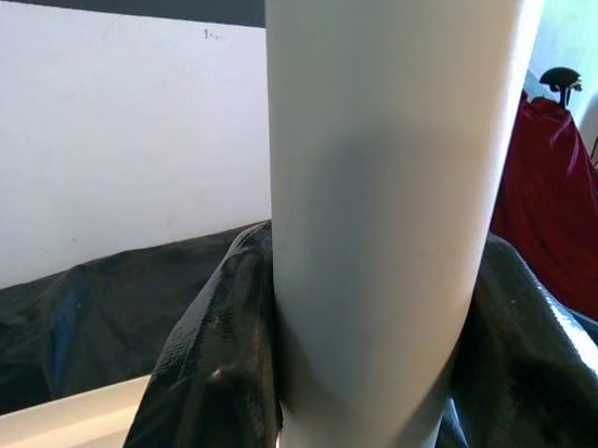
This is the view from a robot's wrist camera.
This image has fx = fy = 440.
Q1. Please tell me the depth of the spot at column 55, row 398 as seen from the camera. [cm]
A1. 42.4

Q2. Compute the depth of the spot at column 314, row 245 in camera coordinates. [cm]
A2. 6.0

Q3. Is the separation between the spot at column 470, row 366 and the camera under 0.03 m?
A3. no

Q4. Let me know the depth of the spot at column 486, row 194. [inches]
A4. 2.3

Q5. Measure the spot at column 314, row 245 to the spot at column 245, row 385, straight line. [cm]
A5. 2.0

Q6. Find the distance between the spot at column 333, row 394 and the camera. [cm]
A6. 6.7

